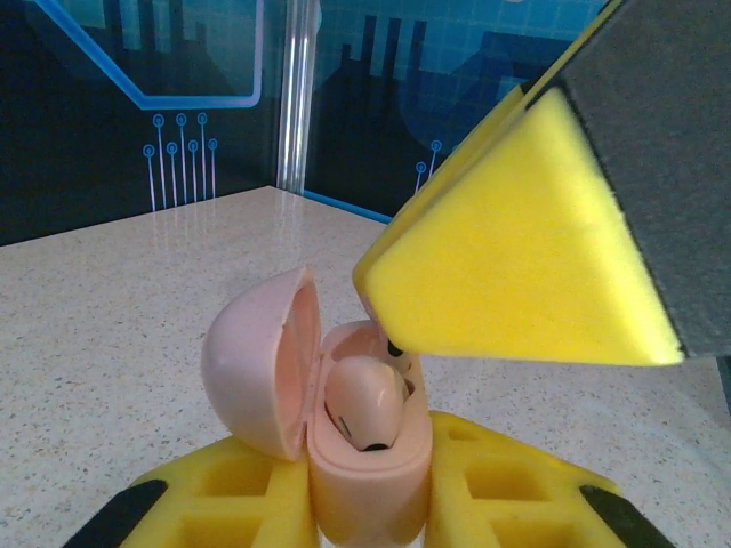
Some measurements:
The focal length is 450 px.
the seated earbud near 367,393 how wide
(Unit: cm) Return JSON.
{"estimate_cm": 1.3}
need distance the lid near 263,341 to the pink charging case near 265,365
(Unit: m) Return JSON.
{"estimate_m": 0.004}
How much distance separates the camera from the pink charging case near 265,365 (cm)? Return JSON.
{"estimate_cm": 6.2}
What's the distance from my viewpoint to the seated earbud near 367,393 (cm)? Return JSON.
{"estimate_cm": 6.7}
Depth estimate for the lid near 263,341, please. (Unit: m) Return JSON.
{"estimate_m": 0.065}
